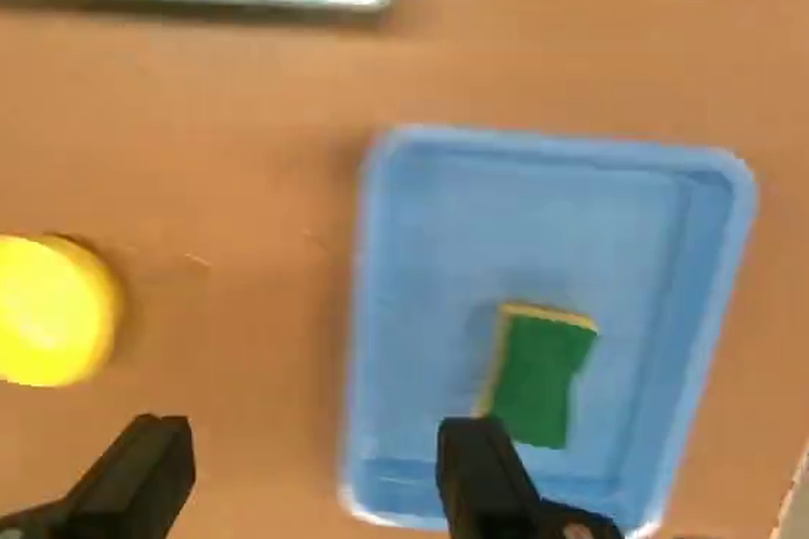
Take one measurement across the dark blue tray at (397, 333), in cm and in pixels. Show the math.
Physical span ≈ 26.1 cm
Edge pixels: (351, 321), (714, 349)
Span in the image = sqrt((714 - 351)^2 + (349 - 321)^2) = 364 px
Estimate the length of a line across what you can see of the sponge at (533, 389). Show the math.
Physical span ≈ 10.6 cm
Edge pixels: (522, 442), (551, 309)
Span in the image = sqrt((551 - 522)^2 + (442 - 309)^2) = 136 px
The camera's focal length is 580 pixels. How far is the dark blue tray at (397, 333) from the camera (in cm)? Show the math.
Distance = focal length * physical span / span in the image = 580 * 26.1 / 364 = 41.6 cm
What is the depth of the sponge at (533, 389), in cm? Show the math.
Distance = focal length * physical span / span in the image = 580 * 10.6 / 136 = 45.2 cm
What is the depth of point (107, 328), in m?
0.42
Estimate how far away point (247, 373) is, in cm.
47.3
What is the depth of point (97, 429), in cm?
50.0
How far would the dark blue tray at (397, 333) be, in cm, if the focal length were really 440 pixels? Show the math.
Distance = focal length * physical span / span in the image = 440 * 26.1 / 364 = 31.5 cm
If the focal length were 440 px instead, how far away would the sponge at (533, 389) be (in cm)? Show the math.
Distance = focal length * physical span / span in the image = 440 * 10.6 / 136 = 34.3 cm
